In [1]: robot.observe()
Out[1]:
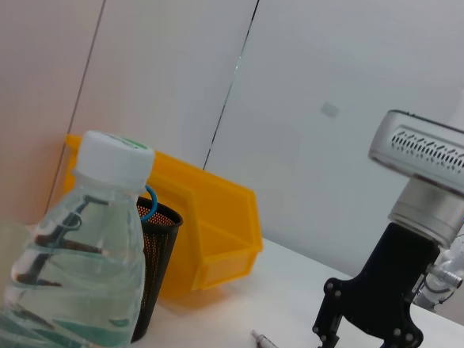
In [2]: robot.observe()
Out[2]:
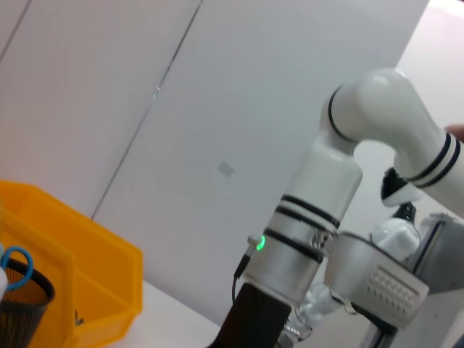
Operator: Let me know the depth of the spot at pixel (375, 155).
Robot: about 2.575 metres
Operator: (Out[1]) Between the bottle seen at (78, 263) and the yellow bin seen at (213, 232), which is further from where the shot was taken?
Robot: the yellow bin
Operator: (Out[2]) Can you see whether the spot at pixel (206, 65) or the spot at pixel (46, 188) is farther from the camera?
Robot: the spot at pixel (206, 65)
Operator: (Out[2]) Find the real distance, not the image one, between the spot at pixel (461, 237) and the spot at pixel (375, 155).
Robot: about 0.791 metres
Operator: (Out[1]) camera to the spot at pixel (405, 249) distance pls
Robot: about 0.390 metres
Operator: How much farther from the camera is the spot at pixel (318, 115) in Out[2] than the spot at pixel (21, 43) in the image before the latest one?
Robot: 0.353 metres
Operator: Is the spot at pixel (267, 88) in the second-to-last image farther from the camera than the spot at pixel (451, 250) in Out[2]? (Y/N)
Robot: N
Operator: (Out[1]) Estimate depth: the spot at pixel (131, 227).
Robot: about 0.215 metres
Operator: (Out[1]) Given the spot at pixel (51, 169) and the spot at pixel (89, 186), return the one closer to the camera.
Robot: the spot at pixel (89, 186)
